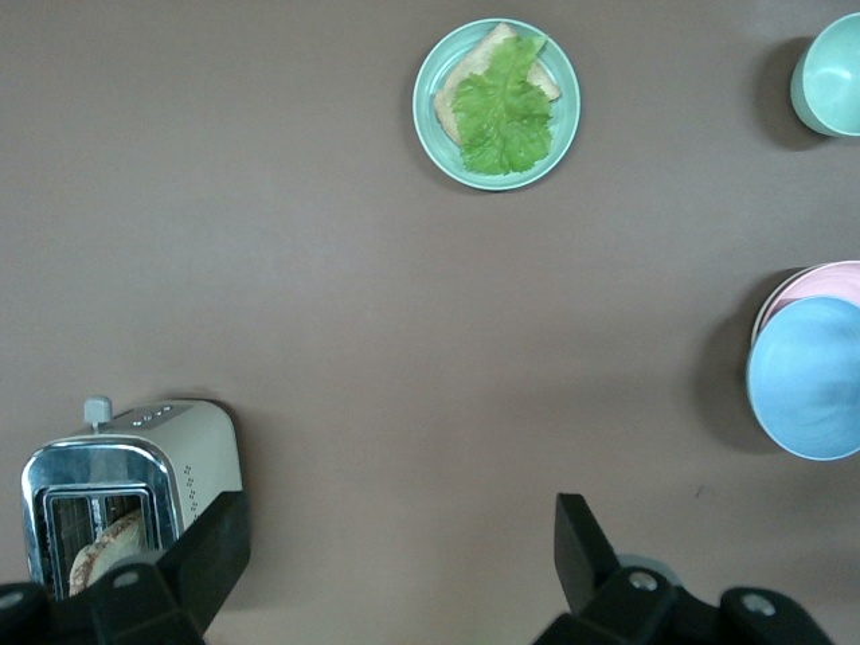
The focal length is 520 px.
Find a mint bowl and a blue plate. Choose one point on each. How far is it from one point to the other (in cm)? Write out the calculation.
Mint bowl: at (836, 73), depth ≈ 61.8 cm
Blue plate: at (810, 379), depth ≈ 66.0 cm
Offset in the image plane ≈ 37.0 cm
Depth offset = 66.0 − 61.8 = 4.2 cm
Straight-line distance = √(offset in the image plane² + depth offset²) = √(37.0² + 4.2²) = 37.2 cm
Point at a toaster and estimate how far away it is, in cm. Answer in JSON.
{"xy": [176, 452], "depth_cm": 52.8}
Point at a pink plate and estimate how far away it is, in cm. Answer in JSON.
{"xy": [823, 278], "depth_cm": 64.4}
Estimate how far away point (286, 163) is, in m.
0.642
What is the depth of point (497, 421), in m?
0.674
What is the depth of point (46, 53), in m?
0.627
